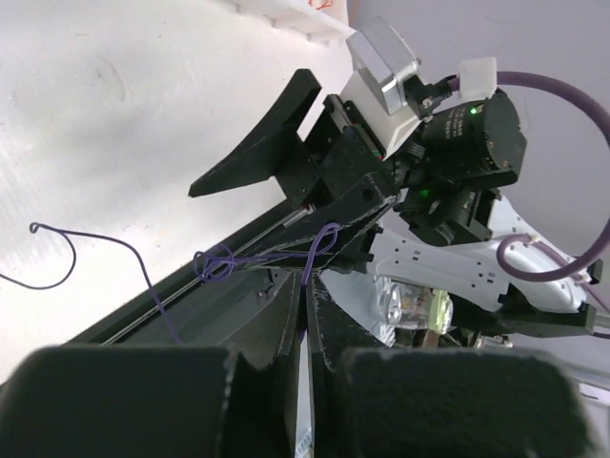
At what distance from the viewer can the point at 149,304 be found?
0.45 metres

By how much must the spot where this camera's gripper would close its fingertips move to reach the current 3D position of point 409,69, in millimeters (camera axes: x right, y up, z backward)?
(58, 108, -54)

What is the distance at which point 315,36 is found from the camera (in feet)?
1.99

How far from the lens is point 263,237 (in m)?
0.60

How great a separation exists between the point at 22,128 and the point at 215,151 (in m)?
0.21

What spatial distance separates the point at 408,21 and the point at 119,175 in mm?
593

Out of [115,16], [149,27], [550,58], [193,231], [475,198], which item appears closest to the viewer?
[475,198]

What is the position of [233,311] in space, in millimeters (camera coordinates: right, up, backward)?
(-110, -114, -561)

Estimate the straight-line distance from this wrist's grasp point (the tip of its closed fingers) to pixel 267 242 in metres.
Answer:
0.11

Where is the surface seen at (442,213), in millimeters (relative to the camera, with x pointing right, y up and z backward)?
(119, 19, -329)

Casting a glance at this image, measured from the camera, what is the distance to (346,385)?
0.03 meters

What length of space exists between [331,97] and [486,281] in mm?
366

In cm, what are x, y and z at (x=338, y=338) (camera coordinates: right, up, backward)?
(0.7, -2.2, -8.1)

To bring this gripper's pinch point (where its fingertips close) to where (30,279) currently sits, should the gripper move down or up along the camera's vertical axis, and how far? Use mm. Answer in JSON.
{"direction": "down", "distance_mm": 23}

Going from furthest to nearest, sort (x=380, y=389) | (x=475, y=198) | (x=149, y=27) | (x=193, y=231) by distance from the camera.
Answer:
(x=193, y=231) > (x=149, y=27) > (x=475, y=198) > (x=380, y=389)

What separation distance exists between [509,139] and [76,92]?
0.38 metres

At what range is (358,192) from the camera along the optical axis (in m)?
0.24

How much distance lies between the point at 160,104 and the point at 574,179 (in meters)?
0.68

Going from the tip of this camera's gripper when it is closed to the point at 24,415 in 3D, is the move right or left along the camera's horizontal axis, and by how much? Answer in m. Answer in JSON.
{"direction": "left", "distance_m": 0.021}

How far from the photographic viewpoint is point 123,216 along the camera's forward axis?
0.40m

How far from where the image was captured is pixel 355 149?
0.822 feet

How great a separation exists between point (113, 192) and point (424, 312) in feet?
2.58

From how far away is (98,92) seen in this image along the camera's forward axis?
1.195 ft

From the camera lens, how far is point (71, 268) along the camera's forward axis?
368mm

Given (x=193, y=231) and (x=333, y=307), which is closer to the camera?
(x=333, y=307)

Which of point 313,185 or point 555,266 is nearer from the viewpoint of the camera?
point 313,185

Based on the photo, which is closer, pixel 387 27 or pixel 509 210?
pixel 387 27
